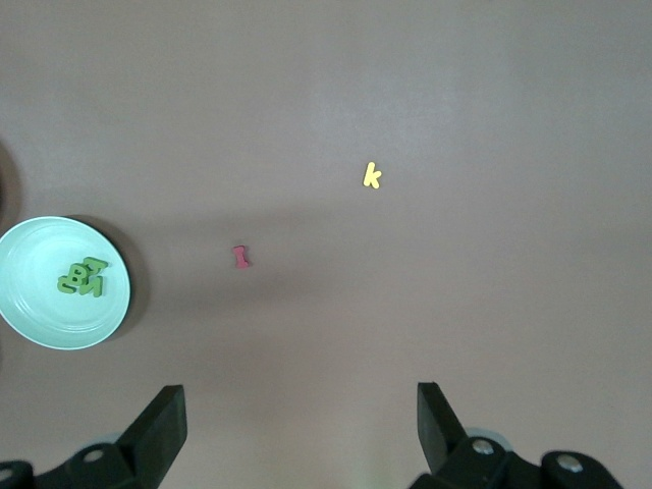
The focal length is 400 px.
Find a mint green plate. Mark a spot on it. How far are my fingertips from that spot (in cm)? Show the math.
Where the fingertips would meet: at (302, 389), depth ≈ 16.4 cm
Mint green plate: at (39, 249), depth ≈ 56.6 cm
Forward = object depth - fingertip depth = 56.6 - 16.4 = 40.2 cm
Right of the fingertips ≈ -40.8 cm
Down from the fingertips ≈ -5.6 cm
Straight-line distance = √(forward² + right² + down²) = √(40.2² + (-40.8)² + (-5.6)²) = 57.6 cm
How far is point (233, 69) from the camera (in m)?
0.527
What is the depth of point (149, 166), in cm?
55.2
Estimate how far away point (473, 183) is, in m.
0.560
